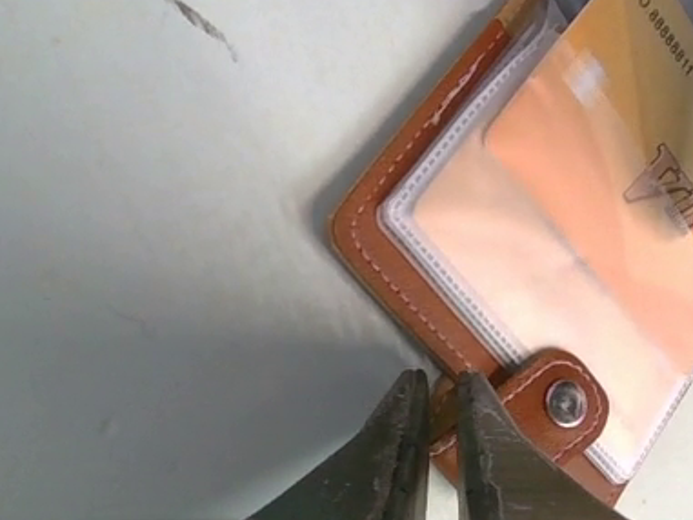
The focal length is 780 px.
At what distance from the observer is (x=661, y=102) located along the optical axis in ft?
0.537

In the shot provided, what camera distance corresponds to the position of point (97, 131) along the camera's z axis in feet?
0.395

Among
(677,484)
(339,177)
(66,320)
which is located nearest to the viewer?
(66,320)

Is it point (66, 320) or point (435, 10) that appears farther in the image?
point (435, 10)

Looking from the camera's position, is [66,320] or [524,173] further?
[524,173]

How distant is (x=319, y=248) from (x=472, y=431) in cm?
4.7

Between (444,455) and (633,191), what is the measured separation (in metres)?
0.070

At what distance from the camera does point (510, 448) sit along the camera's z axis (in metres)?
0.100

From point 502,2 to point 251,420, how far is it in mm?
96

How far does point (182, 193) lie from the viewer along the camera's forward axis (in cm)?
12.7

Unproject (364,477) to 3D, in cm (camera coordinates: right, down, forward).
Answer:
(0.2, 2.6, 9.2)

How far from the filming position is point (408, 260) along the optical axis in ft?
0.473

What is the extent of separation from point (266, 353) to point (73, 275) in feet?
0.110

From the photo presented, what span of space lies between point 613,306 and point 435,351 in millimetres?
45

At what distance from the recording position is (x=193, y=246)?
129 millimetres

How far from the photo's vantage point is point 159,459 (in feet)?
0.417

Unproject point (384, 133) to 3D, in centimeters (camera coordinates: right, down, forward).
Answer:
(0.8, -2.3, 14.6)

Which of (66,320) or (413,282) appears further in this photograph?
(413,282)

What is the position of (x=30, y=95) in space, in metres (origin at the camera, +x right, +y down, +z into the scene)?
(-0.043, -0.023, 0.116)

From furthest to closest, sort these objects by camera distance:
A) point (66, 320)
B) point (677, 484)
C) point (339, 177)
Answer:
point (677, 484)
point (339, 177)
point (66, 320)

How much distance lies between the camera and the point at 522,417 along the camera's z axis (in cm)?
14.7

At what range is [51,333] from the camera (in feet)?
0.389

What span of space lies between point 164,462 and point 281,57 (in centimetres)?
6.9
